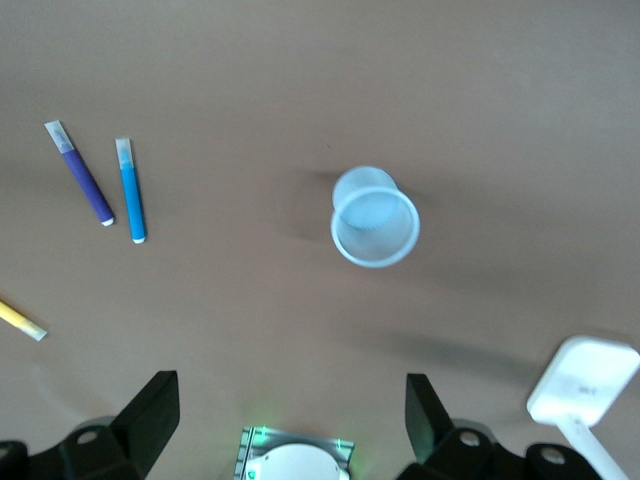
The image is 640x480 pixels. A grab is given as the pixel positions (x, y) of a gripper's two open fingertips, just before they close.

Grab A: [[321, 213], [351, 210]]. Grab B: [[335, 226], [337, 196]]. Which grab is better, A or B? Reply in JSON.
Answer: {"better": "A", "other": "too_narrow"}

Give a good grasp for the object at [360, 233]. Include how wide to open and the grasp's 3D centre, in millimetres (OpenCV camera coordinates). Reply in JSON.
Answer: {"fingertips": [[332, 245], [351, 172]], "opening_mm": 88, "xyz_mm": [22, -34, 428]}

